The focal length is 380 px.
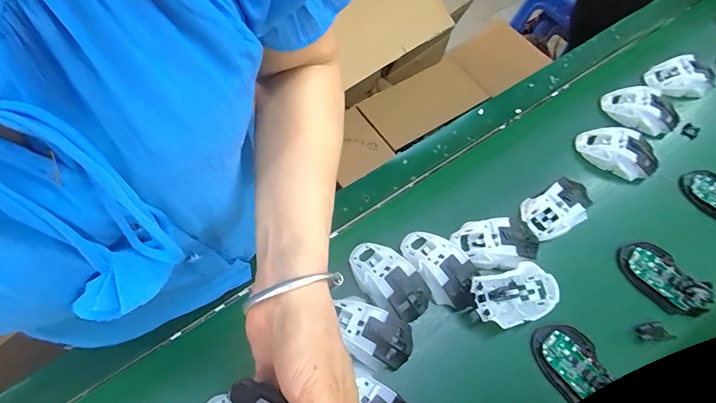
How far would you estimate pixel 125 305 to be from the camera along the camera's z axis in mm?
212

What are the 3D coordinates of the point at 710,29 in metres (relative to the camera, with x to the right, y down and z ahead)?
(0.654, -0.319, 0.757)

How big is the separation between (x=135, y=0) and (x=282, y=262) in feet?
0.471

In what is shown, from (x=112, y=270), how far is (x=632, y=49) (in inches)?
33.94

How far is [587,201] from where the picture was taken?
555 millimetres

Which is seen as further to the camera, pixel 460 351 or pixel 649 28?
pixel 649 28

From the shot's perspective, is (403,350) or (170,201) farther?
(403,350)

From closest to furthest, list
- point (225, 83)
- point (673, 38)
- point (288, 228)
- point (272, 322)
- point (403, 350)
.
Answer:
point (225, 83) < point (272, 322) < point (288, 228) < point (403, 350) < point (673, 38)

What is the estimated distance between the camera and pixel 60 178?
167 mm

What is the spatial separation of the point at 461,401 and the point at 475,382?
0.029m

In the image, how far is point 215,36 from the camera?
0.571 feet

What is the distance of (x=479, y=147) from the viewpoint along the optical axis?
67.0 centimetres

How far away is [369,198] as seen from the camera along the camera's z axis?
1.805 ft

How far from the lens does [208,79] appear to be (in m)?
0.183

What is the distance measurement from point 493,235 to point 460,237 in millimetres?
42

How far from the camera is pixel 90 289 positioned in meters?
0.204

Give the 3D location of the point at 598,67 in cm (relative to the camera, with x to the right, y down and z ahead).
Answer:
(42.2, -23.5, 70.5)

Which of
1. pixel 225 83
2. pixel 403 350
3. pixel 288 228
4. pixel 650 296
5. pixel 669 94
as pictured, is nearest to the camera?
pixel 225 83

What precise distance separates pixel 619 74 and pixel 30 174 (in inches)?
32.16

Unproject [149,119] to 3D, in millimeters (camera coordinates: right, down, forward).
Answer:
(-94, -37, 169)

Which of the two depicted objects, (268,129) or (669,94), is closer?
(268,129)

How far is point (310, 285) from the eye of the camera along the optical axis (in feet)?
0.699
